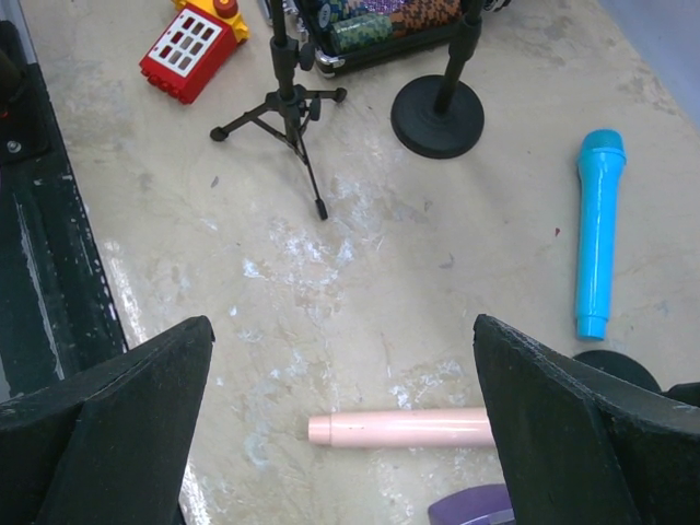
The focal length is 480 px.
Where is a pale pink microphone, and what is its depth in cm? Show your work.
Location: (451, 427)
Endpoints: (401, 410), (401, 446)
Size in pixels = 446 − 410 = 36 px
Real size ≈ 3.1 cm
Depth = focal length × real size / size in pixels = 480 × 3.1 / 36 = 41.3 cm
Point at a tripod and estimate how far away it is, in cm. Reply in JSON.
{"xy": [293, 101], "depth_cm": 45.3}
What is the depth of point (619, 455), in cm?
7.6
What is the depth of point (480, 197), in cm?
53.5
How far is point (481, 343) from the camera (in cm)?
14.5
